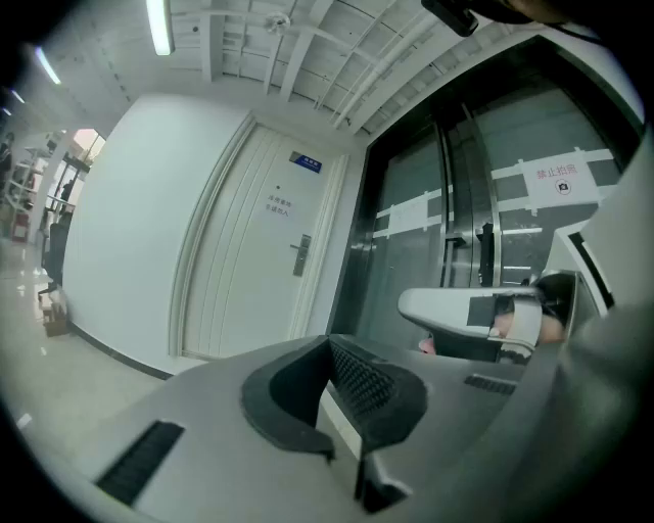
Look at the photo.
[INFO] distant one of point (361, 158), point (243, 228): point (361, 158)
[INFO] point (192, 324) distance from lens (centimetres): 88.5
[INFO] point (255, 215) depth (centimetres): 108.8
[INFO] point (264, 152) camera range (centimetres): 109.2
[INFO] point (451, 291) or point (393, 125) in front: point (451, 291)
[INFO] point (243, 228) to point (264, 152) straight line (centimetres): 67.9
